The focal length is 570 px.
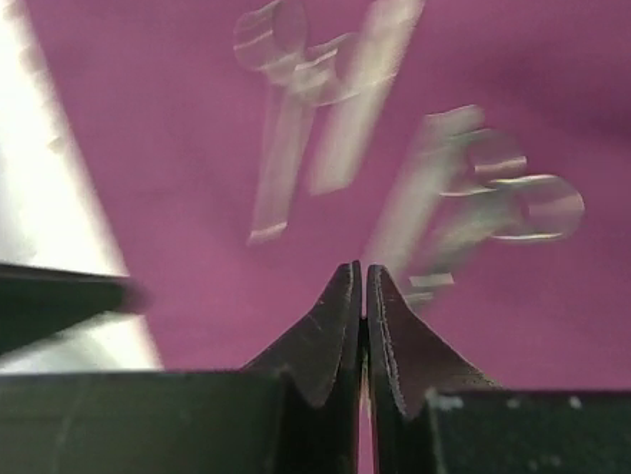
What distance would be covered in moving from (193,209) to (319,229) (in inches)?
4.03

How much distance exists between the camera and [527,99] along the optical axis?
19.3 cm

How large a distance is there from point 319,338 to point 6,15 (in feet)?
1.408

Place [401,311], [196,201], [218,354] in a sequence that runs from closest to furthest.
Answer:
[401,311]
[196,201]
[218,354]

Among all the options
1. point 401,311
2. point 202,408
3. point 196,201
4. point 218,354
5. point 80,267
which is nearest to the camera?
point 202,408

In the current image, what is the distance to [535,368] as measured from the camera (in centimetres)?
23.5

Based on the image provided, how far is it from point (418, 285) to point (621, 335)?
0.293ft

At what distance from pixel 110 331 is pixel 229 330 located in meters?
0.181

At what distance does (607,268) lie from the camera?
0.647 feet

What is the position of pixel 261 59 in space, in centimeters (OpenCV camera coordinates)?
(-2.6, -8.6, 27.1)

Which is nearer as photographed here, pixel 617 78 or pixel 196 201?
pixel 617 78

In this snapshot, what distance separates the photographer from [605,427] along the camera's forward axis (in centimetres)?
3.1

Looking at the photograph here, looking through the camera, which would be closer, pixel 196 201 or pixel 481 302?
pixel 481 302

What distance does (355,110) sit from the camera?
246 mm

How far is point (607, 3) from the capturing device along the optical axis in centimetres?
16.5

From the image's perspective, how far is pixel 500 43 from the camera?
192mm

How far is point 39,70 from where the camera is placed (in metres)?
0.415

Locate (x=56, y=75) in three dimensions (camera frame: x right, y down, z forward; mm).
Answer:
(-179, -113, 402)

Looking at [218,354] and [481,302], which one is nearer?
[481,302]

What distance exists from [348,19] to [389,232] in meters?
0.096

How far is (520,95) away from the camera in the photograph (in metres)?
0.194

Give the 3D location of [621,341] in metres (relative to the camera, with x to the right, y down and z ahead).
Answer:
(0.116, 0.040, 0.204)
